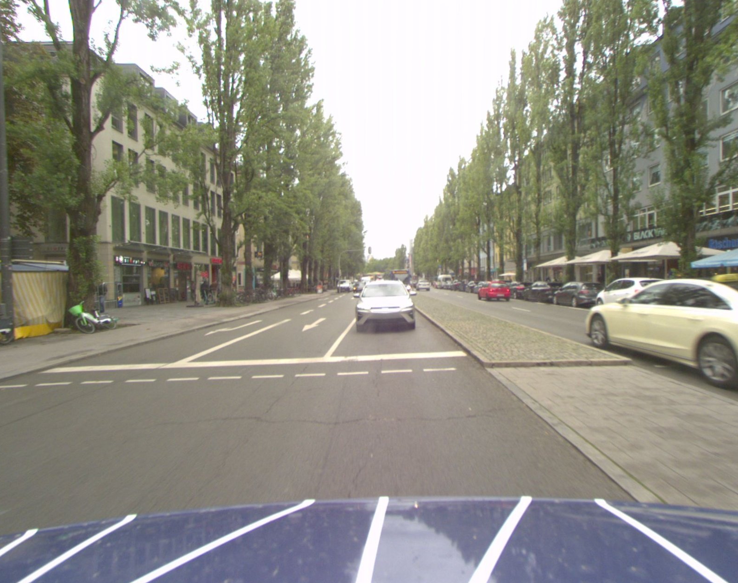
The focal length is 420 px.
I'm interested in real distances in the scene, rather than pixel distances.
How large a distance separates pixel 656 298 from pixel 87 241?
70.0 feet

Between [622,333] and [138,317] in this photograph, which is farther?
[138,317]

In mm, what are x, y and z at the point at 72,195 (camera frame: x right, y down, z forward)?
(-9494, -3099, 13914)

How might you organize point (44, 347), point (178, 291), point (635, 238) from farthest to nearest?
point (178, 291) → point (635, 238) → point (44, 347)

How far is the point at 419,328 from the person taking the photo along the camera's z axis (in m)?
14.1

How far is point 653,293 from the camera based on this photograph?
649 inches

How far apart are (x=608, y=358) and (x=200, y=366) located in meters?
8.35

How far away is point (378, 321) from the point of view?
39.2 ft

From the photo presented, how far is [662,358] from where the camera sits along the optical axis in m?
6.52

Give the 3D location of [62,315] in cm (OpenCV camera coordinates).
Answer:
(-1039, 82, 1478)

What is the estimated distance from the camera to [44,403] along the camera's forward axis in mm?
6514

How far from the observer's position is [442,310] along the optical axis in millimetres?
19189

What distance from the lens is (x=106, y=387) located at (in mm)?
7415

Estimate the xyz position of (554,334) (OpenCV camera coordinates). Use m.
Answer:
(5.27, 1.22, 11.68)

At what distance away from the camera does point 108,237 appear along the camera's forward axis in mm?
27134

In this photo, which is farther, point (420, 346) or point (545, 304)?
point (545, 304)

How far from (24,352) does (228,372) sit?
22.5 ft

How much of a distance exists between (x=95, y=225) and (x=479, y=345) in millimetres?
13453

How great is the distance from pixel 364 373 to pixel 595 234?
4146 centimetres

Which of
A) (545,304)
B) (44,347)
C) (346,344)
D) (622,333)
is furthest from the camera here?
(545,304)

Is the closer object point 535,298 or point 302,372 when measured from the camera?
point 302,372

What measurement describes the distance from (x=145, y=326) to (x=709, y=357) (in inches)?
692

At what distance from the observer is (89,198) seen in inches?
570
